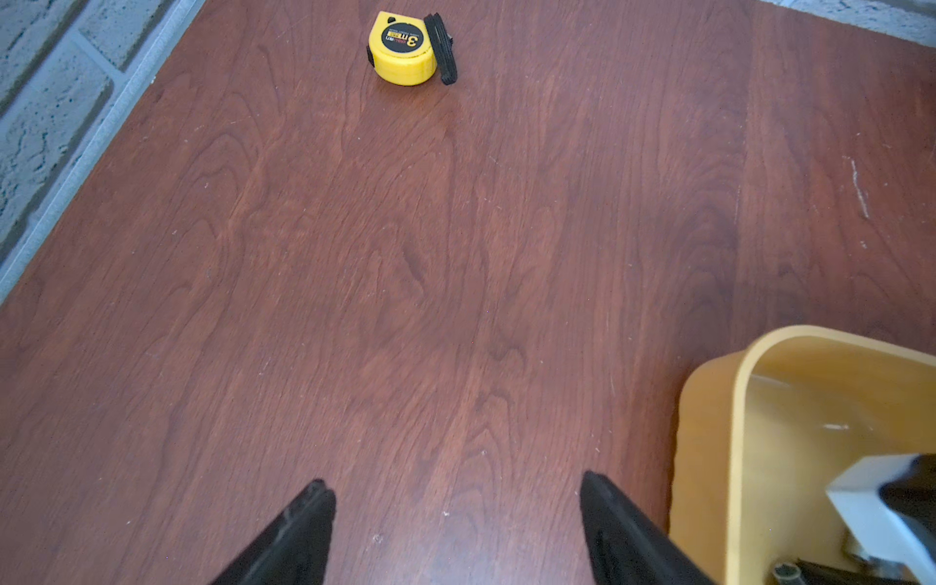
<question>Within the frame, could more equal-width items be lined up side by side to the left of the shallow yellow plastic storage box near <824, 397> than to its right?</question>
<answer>Yes.</answer>
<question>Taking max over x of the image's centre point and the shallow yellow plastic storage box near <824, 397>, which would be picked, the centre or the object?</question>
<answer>The object.</answer>
